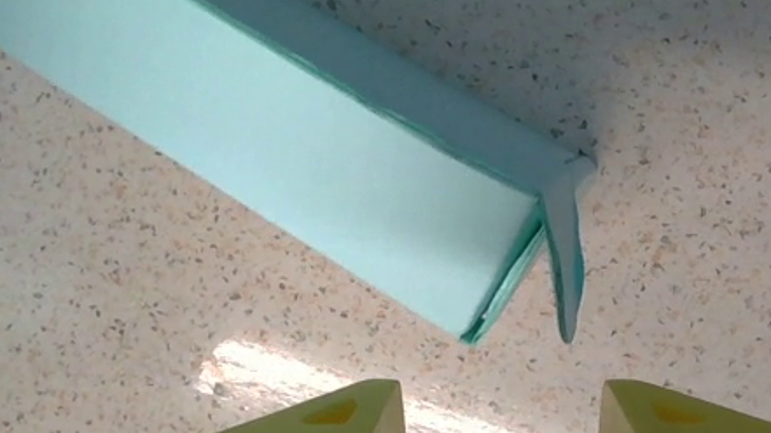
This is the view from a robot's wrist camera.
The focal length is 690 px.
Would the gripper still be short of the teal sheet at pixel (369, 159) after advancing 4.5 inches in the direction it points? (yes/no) No.
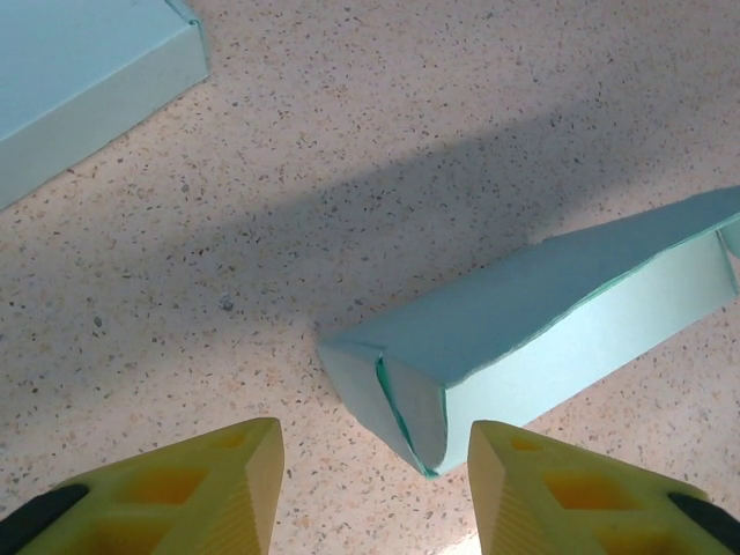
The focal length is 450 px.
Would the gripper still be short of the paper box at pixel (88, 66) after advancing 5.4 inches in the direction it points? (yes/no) Yes.
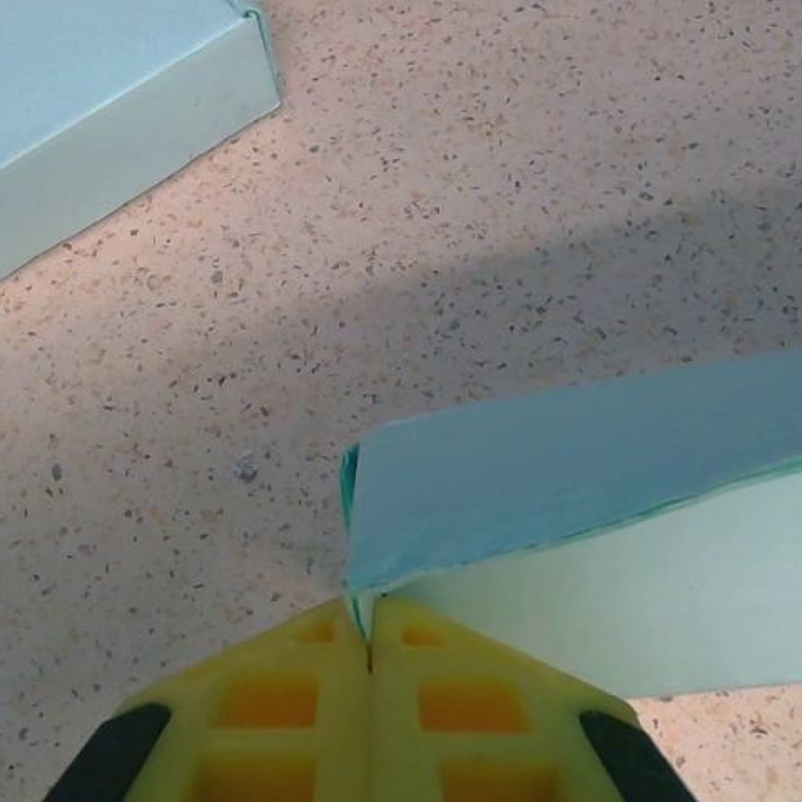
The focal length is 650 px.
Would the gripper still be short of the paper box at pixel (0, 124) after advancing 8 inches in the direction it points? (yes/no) No.
